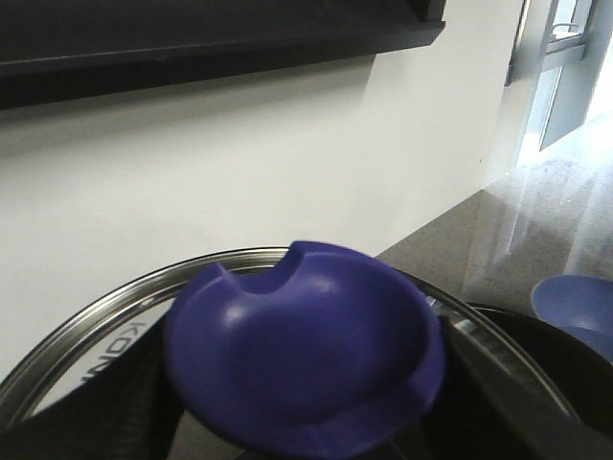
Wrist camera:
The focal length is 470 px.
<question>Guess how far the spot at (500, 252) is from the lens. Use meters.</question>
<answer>~0.702 meters</answer>
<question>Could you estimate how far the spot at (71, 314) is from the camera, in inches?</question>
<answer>~14.0 inches</answer>
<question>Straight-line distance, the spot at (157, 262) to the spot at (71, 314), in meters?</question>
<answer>~0.074 meters</answer>
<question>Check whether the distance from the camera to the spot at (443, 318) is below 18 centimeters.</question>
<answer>yes</answer>
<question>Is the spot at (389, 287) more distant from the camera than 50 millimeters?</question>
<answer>yes</answer>
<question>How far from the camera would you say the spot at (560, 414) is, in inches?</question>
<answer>~3.2 inches</answer>
